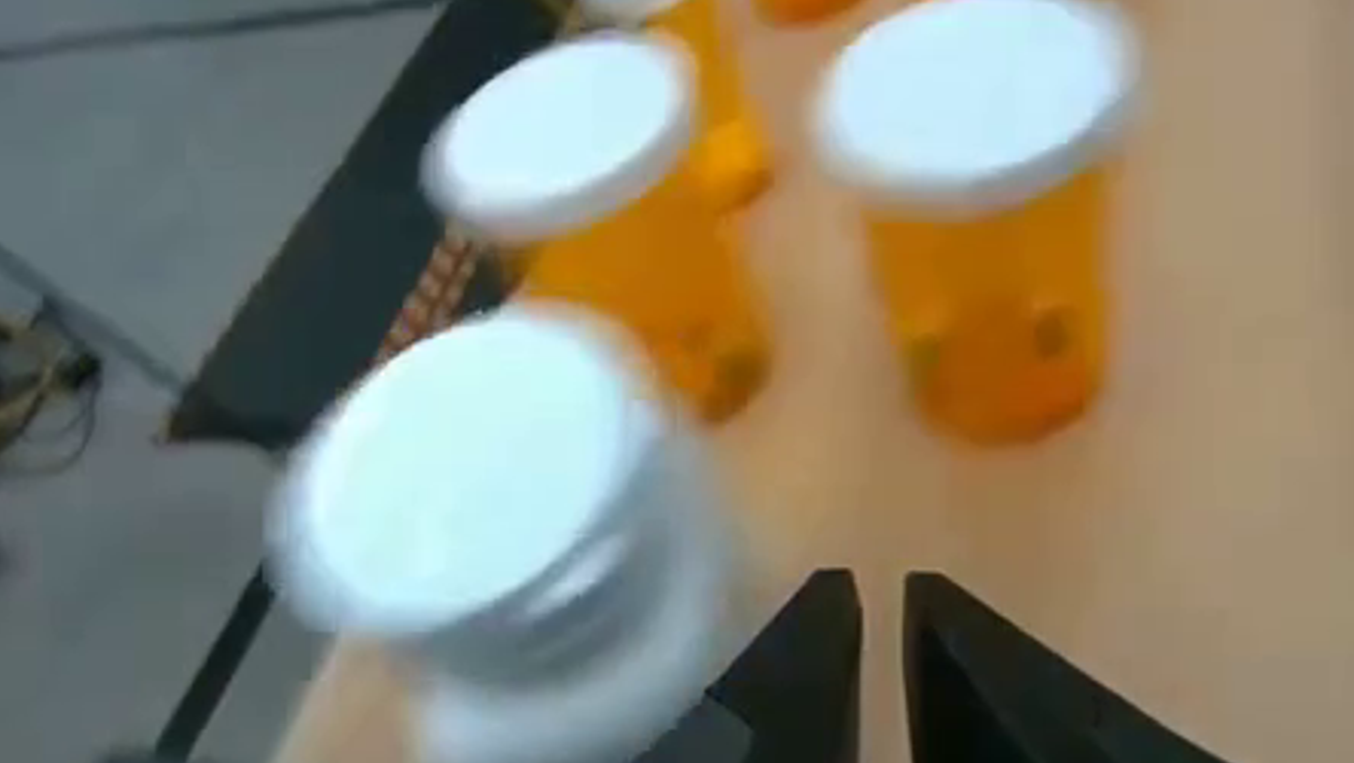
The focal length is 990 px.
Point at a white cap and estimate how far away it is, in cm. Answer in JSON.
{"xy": [974, 99], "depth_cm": 13.7}
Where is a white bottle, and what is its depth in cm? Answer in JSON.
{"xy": [492, 526], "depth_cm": 9.8}
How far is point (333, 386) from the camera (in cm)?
185.3
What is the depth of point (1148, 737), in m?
0.069
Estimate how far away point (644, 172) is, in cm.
15.3
